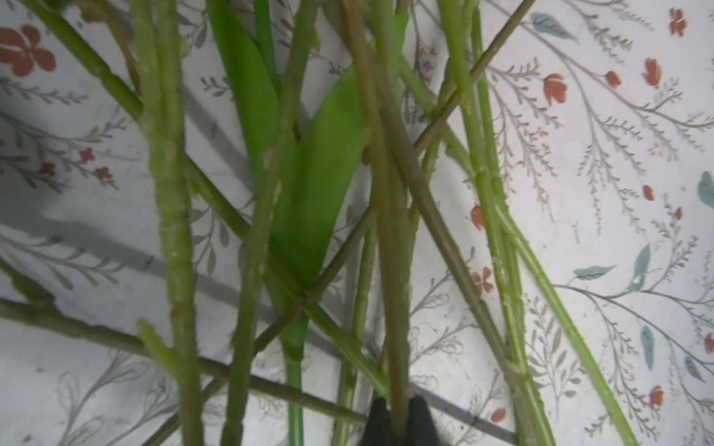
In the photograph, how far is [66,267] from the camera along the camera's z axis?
11.7cm

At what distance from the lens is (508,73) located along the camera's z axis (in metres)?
0.16

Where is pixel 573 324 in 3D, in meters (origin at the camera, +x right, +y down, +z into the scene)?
(0.104, 0.046, 0.162)

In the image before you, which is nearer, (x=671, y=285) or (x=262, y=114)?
(x=262, y=114)

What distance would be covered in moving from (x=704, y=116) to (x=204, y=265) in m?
0.28

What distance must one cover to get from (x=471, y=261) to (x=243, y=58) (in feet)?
0.37

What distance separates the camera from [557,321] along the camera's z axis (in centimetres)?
16.3

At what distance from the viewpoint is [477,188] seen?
15.1 cm

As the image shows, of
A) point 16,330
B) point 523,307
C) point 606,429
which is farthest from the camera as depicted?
point 606,429

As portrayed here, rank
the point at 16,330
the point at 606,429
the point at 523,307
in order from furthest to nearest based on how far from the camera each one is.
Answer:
1. the point at 606,429
2. the point at 523,307
3. the point at 16,330

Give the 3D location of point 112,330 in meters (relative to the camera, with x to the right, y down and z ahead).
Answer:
(-0.074, 0.030, 0.120)

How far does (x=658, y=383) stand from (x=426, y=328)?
14.7cm

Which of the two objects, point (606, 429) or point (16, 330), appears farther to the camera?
point (606, 429)

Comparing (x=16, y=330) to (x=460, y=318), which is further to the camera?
(x=460, y=318)

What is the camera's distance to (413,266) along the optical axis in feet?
0.48

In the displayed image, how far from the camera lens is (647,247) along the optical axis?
18.0 cm

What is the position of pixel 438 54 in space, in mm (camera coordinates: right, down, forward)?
(35, -68, 149)

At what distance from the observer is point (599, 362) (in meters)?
0.17

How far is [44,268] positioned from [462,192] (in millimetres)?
143

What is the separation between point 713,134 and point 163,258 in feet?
0.98

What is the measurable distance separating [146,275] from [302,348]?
0.177 feet

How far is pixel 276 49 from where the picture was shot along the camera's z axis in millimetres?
133

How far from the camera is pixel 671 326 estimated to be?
0.604 ft
